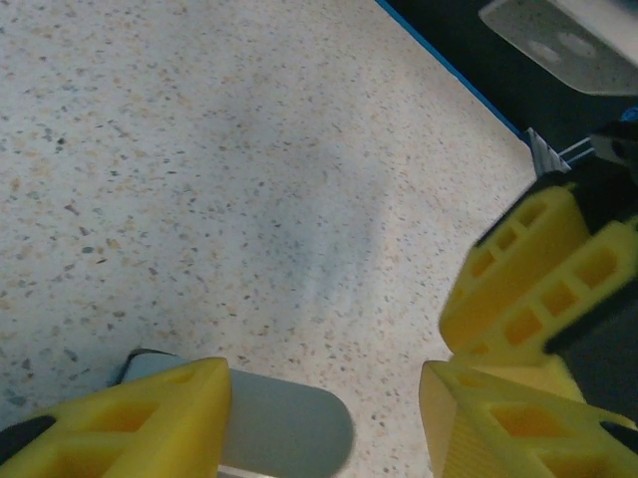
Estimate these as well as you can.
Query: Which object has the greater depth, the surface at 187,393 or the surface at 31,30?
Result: The surface at 31,30
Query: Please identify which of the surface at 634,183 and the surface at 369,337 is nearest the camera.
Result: The surface at 634,183
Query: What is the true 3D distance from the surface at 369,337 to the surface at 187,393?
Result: About 0.129 m
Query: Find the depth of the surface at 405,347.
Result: About 0.201 m
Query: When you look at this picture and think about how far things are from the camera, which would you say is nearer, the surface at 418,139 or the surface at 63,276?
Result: The surface at 63,276
